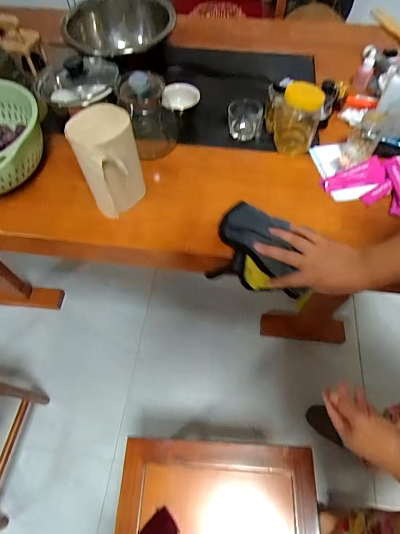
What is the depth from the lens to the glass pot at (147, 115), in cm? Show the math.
Edges: (132, 71), (161, 157)
Actual size across the view ≈ 17.2 cm
Size in the image = √((161 − 132)² + (157 − 71)²) = 91 px
Focal length ≈ 330 px
Depth = focal length × actual size / size in the image = 330 × 17.2 / 91 = 62.4 cm
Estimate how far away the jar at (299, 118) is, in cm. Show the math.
Edges: (306, 81), (287, 155)
Actual size across the view ≈ 14.6 cm
Size in the image = √((306 − 287)² + (155 − 81)²) = 76 px
Depth = focal length × actual size / size in the image = 330 × 14.6 / 76 = 63.4 cm
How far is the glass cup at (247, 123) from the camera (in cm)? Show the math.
Edges: (245, 98), (245, 142)
Actual size across the view ≈ 9.2 cm
Size in the image = 142 − 98 = 44 px
Depth = focal length × actual size / size in the image = 330 × 9.2 / 44 = 69.0 cm
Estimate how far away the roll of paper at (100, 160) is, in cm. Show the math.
Edges: (88, 106), (134, 206)
Actual size across the view ≈ 18.0 cm
Size in the image = √((134 − 88)² + (206 − 106)²) = 110 px
Depth = focal length × actual size / size in the image = 330 × 18.0 / 110 = 54.0 cm
